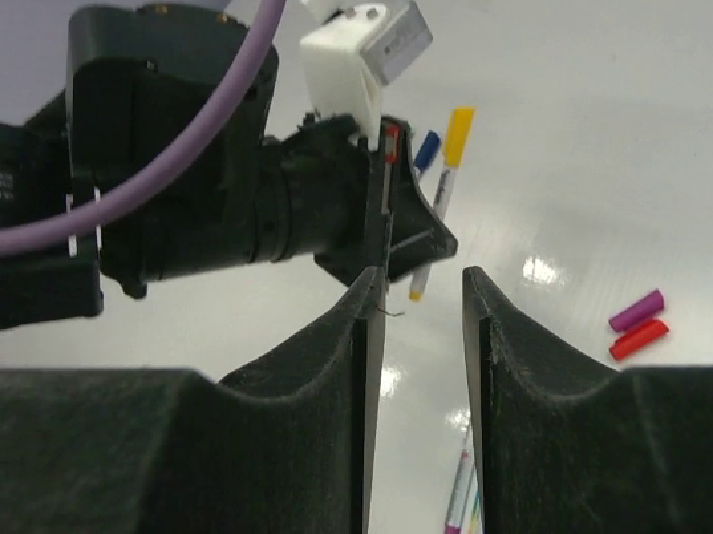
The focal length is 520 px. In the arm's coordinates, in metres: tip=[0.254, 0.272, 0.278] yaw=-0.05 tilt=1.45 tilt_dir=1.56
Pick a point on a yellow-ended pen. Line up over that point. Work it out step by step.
Yellow-ended pen: at (440, 207)
Spot straight below the gripper: (545, 430)
Gap right in the image ≈ -0.043 m
Gap up in the image ≈ 0.131 m
Image right, in the arm's axes = (cos(yaw), sin(yaw)) = (cos(-0.05), sin(-0.05)) = (0.999, -0.050)
Image up, in the arm's axes = (-sin(yaw), cos(yaw)) = (0.050, 0.999)
Move = gap right * image right + gap up * image up = -0.043 * (0.999, -0.050) + 0.131 * (0.050, 0.999) = (-0.036, 0.133) m
Target = tip + move = (0.254, 0.272) + (-0.036, 0.133) = (0.218, 0.405) m
Length of the move = sqrt((-0.036)^2 + 0.133^2) = 0.138 m
Lined up before the move (within 0.02 m)? 0.138 >= 0.02, so no
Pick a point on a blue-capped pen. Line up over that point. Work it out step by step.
Blue-capped pen: at (428, 149)
Spot straight below the gripper: (545, 430)
Gap right in the image ≈ -0.077 m
Gap up in the image ≈ 0.251 m
Image right, in the arm's axes = (cos(yaw), sin(yaw)) = (cos(-0.05), sin(-0.05)) = (0.999, -0.050)
Image up, in the arm's axes = (-sin(yaw), cos(yaw)) = (0.050, 0.999)
Move = gap right * image right + gap up * image up = -0.077 * (0.999, -0.050) + 0.251 * (0.050, 0.999) = (-0.064, 0.255) m
Target = tip + move = (0.254, 0.272) + (-0.064, 0.255) = (0.190, 0.527) m
Length of the move = sqrt((-0.064)^2 + 0.255^2) = 0.263 m
Lined up before the move (within 0.02 m)? 0.263 >= 0.02, so no
